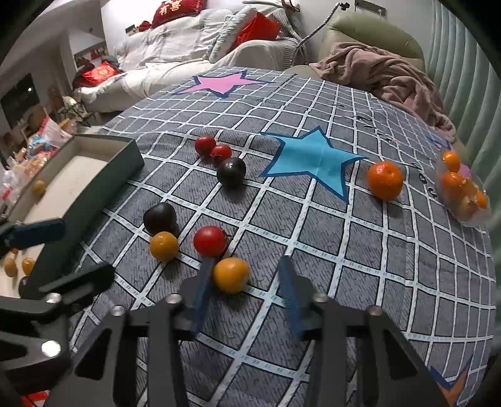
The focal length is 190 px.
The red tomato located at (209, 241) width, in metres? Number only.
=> 0.02
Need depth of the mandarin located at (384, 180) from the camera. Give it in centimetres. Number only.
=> 14
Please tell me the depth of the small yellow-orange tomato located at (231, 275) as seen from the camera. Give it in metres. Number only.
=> 0.11
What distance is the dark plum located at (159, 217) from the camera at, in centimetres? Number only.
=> 13
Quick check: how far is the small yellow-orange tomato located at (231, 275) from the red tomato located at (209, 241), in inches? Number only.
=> 1
